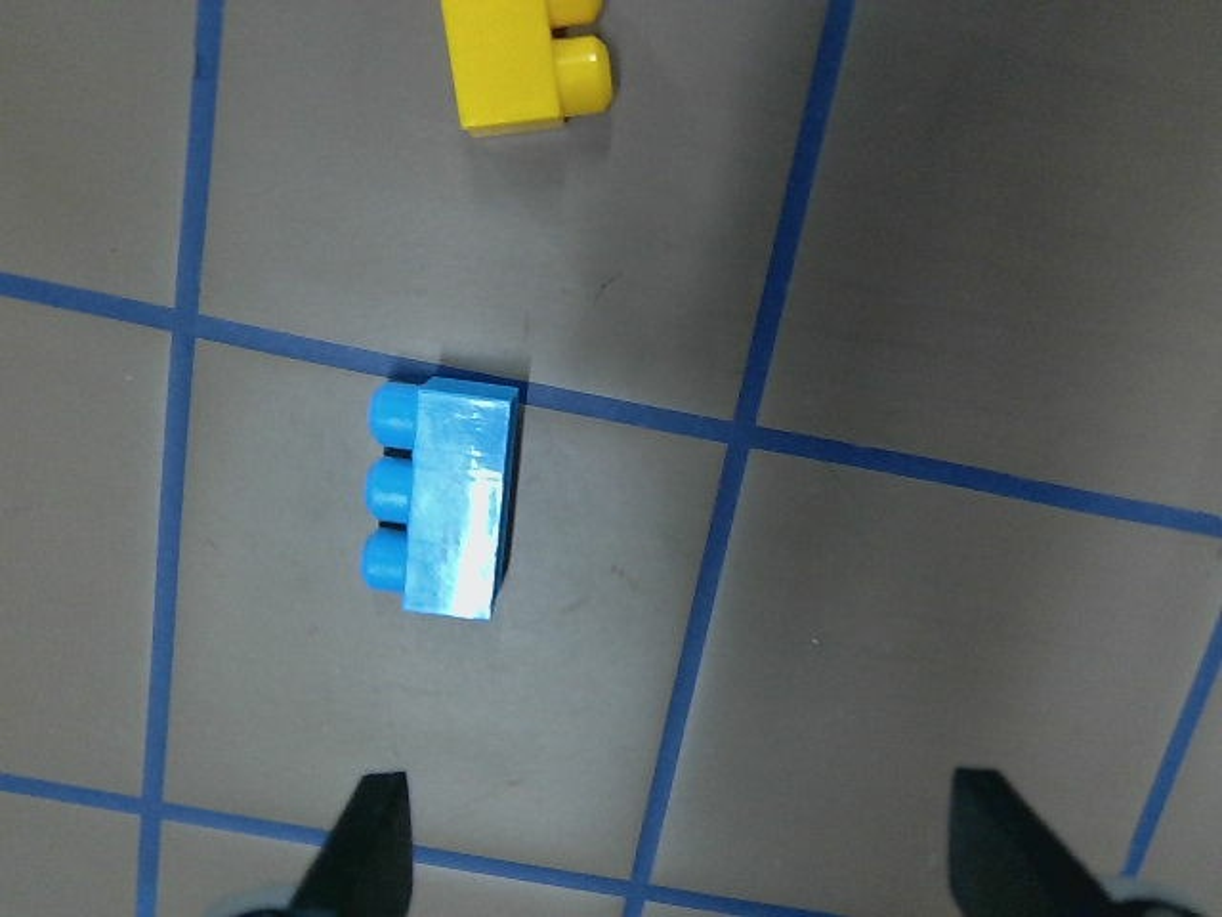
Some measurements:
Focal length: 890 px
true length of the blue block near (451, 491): 0.096 metres
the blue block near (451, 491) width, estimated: 0.058 metres
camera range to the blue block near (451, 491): 0.352 metres
